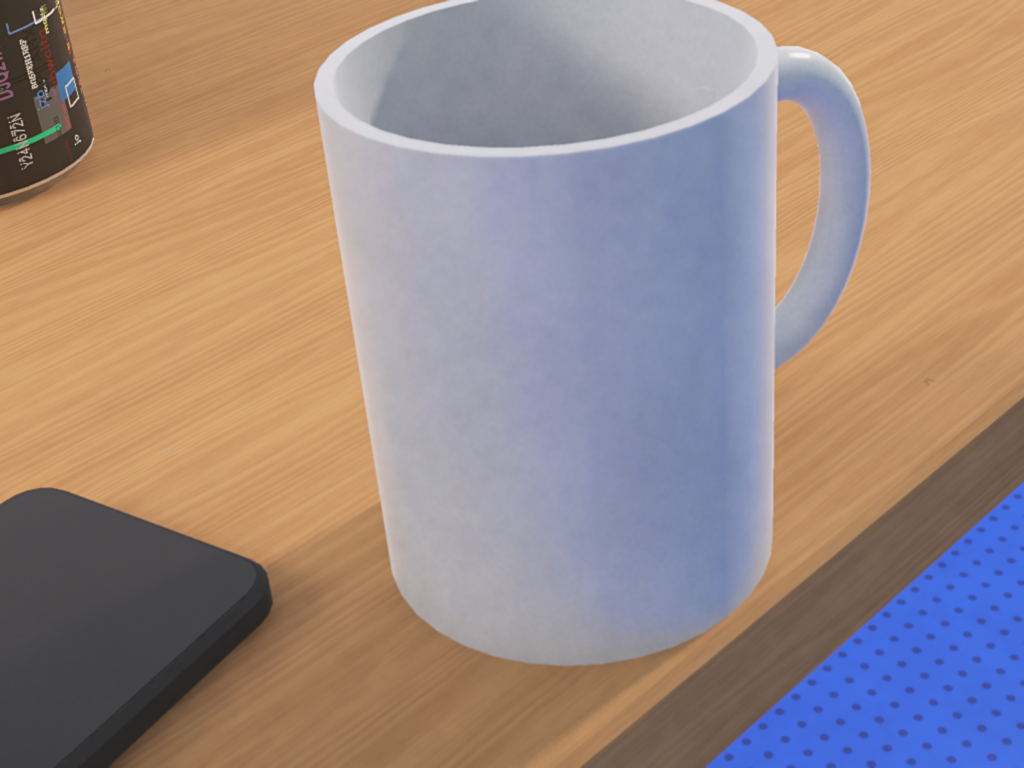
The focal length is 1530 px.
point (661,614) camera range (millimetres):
269
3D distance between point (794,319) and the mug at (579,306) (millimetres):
90
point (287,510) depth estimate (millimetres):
319
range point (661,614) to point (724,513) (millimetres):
21
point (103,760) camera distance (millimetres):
257
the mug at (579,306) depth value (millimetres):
233
